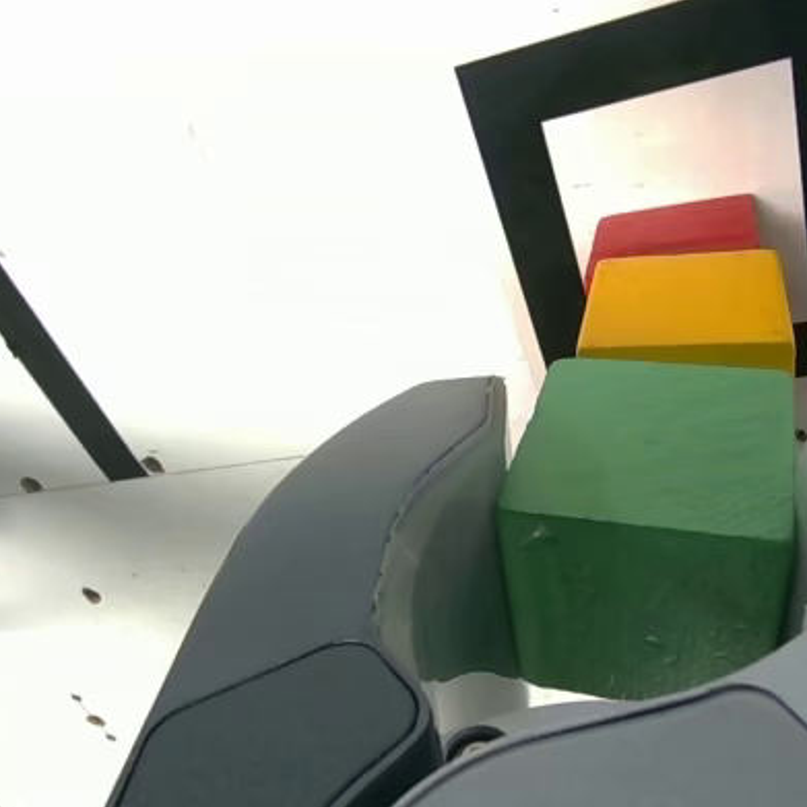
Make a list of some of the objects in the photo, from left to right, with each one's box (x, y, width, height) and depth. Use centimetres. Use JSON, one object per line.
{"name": "yellow cube", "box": [578, 250, 217, 124], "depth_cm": 15.7}
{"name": "red cube", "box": [584, 194, 176, 99], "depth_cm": 20.1}

